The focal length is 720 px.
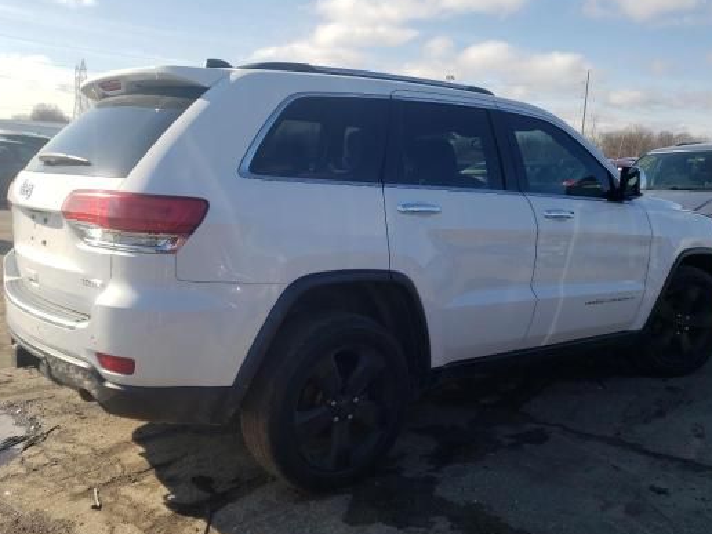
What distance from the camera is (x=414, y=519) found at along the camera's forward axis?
3.19 meters

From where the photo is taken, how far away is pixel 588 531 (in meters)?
3.12

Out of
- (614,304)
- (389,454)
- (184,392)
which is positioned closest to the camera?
(184,392)

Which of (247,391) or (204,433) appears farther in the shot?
(204,433)

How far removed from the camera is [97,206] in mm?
2843

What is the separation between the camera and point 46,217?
3212 millimetres

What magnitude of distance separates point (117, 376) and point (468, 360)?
1917mm

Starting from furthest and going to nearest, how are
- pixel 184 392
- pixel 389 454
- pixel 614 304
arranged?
pixel 614 304 > pixel 389 454 > pixel 184 392

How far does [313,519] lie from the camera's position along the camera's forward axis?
3.19 m

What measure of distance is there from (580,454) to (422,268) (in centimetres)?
145

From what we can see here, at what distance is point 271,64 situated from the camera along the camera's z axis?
137 inches

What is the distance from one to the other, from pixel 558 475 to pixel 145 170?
2.52m

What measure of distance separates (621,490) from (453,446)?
919 mm

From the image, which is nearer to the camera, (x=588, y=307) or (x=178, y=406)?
(x=178, y=406)

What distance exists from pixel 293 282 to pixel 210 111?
2.62 ft

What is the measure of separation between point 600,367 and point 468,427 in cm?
185

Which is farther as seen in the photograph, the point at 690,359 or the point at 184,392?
the point at 690,359

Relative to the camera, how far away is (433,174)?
12.2 feet

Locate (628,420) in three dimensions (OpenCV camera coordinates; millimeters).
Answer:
(1728, 971, 4533)

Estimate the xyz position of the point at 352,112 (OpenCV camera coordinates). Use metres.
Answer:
(-0.02, -0.75, 3.53)

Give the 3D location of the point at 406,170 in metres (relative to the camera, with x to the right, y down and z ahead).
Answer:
(0.25, -0.48, 3.60)

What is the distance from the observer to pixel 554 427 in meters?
4.37

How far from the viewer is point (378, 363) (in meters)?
3.45
